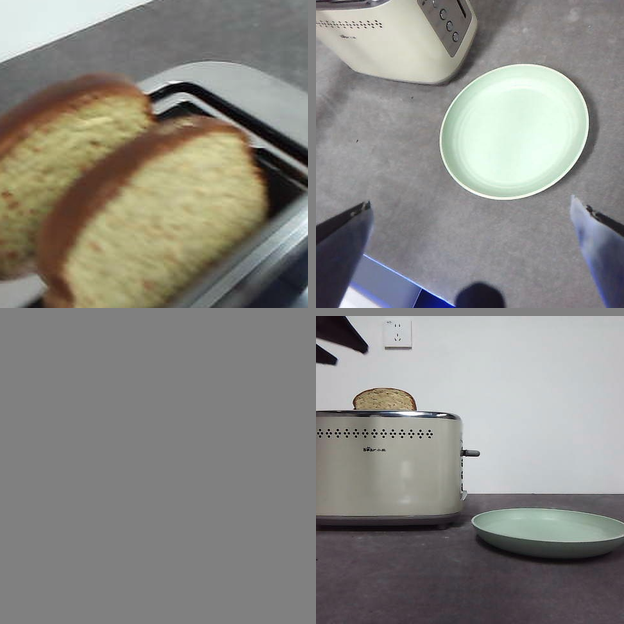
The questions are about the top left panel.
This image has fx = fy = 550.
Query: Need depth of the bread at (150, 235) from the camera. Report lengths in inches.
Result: About 8.3 in.
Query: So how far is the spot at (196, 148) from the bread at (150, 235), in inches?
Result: About 1.5 in.
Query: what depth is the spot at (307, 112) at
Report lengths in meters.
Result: About 0.291 m.
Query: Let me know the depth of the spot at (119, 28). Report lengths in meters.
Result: About 0.724 m.
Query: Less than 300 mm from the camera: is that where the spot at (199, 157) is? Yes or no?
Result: Yes.
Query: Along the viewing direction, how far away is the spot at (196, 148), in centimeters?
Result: About 21.6 cm.
